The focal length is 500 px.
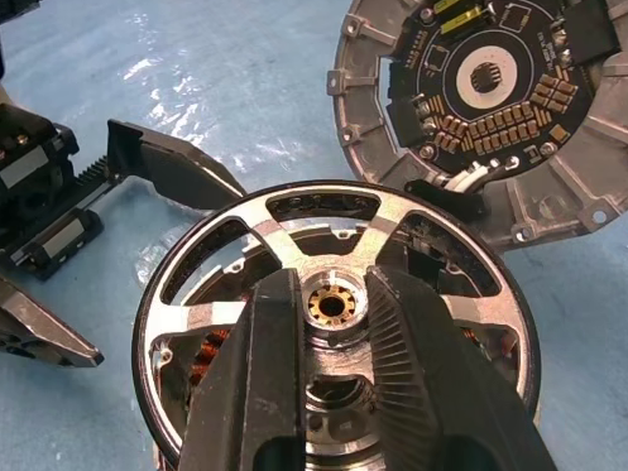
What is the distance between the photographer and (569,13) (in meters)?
0.118

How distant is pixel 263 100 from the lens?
0.927 feet

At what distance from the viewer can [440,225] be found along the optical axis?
12.0 cm

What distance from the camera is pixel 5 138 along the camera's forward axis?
0.175 m

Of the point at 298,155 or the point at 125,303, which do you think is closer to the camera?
the point at 125,303

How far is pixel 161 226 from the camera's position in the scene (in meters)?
0.215

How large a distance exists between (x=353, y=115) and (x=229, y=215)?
62mm

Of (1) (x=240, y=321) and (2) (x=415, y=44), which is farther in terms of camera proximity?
(2) (x=415, y=44)

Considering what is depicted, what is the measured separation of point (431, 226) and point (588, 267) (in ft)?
0.287

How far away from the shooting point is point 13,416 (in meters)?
0.164

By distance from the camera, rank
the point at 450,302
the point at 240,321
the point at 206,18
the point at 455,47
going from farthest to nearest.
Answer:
the point at 206,18 > the point at 455,47 > the point at 450,302 > the point at 240,321

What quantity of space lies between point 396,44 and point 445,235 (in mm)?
59

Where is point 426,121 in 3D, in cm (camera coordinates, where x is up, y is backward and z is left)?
(3.2, -14.4, -3.2)

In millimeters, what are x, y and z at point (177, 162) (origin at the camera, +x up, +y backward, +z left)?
(28, -189, 53)

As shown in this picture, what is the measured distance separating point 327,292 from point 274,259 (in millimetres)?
19

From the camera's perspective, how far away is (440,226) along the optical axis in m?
0.121

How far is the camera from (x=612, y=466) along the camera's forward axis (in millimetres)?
138

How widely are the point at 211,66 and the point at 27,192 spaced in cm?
17.2

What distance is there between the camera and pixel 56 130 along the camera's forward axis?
18.9 cm

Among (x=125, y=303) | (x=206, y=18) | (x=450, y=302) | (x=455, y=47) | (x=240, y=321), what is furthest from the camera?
(x=206, y=18)

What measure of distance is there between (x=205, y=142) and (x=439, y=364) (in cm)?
21.9

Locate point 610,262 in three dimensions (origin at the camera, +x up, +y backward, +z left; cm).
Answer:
(-0.9, -17.7, -10.1)

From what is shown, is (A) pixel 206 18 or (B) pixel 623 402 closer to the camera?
(B) pixel 623 402
